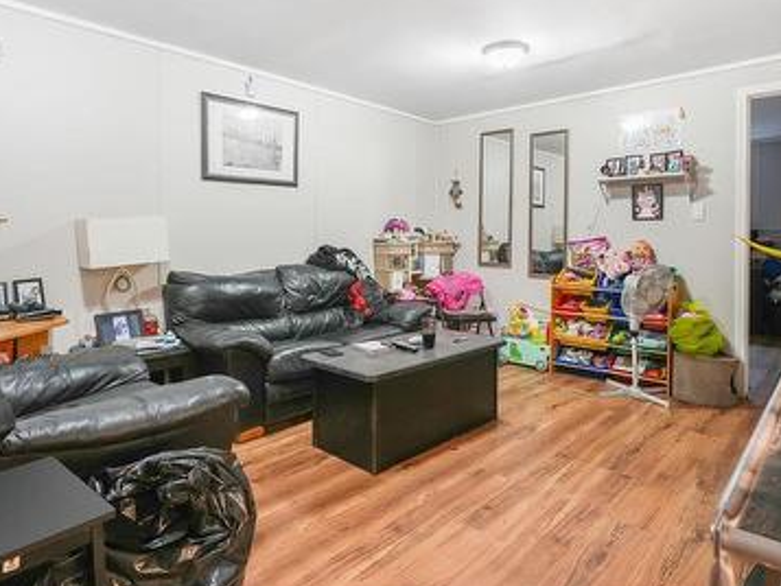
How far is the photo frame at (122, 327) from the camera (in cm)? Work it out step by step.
Endpoints: (94, 330), (144, 324)
Physical size ~ 31.5 cm
Size in pixels = sqrt((144 - 94)**2 + (330 - 324)**2) = 50 px
Focal length ~ 510 px
Depth = focal length * physical size / size in pixels = 510 * 31.5 / 50 = 321.3 cm
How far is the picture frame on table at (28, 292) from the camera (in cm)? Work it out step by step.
Endpoints: (11, 292), (45, 292)
Physical size ~ 19.3 cm
Size in pixels = 45 - 11 = 34 px
Depth = focal length * physical size / size in pixels = 510 * 19.3 / 34 = 289.5 cm
